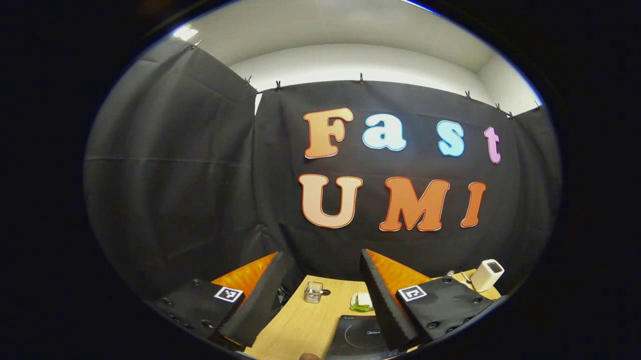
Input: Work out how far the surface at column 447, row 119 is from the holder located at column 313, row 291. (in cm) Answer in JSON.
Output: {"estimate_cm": 121.2}
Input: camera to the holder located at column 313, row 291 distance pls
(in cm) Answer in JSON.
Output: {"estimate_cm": 55.2}
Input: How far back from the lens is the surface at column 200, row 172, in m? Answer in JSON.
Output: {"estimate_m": 0.515}
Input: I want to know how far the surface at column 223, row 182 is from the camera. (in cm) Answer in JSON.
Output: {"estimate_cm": 65.1}
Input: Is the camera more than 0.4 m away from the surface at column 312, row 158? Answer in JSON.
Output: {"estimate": true}
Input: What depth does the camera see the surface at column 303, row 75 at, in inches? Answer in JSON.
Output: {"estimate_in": 35.1}
